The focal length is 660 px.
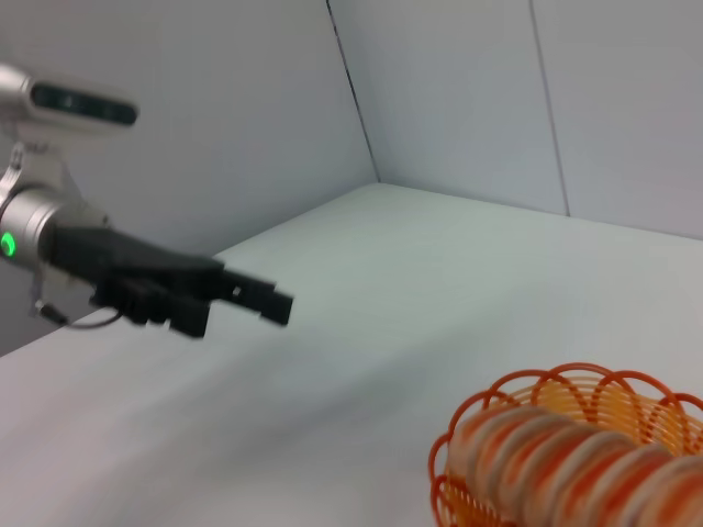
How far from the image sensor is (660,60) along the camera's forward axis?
502 millimetres

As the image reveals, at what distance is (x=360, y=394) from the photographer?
1.635 feet

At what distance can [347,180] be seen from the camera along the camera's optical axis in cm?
101.4

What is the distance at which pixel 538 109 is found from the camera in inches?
25.13

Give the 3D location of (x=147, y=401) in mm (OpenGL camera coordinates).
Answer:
(-189, -122, -600)

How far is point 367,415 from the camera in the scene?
472 millimetres

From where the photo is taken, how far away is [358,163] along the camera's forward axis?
3.322 feet

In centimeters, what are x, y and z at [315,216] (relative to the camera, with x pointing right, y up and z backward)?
(-6.2, 7.0, -95.8)

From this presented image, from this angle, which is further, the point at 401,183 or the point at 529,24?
the point at 401,183

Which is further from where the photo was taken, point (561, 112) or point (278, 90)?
point (278, 90)

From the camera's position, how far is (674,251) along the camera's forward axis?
54.2 centimetres

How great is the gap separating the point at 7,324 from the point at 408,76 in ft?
2.277

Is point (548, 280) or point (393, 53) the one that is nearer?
point (548, 280)

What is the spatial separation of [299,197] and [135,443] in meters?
0.520

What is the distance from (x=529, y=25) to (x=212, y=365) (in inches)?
16.74

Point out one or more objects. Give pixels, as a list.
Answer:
- bread (571, 460)
- basket (571, 379)

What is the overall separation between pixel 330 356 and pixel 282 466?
0.132 m

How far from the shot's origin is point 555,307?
0.523m
